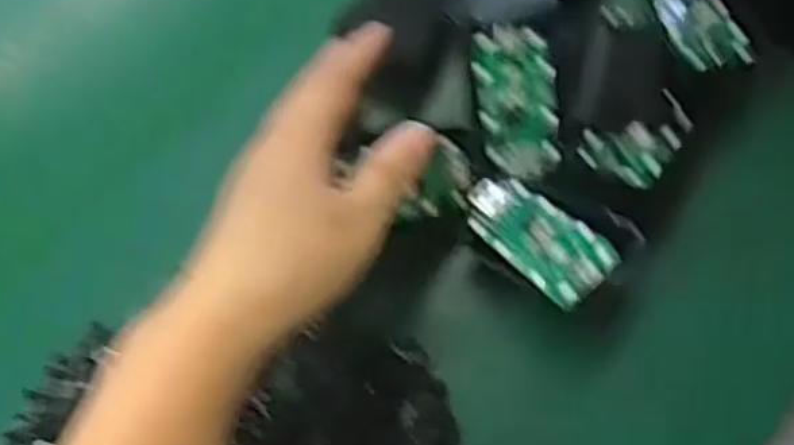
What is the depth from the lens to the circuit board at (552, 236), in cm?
36.2
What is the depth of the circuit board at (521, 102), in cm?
38.5
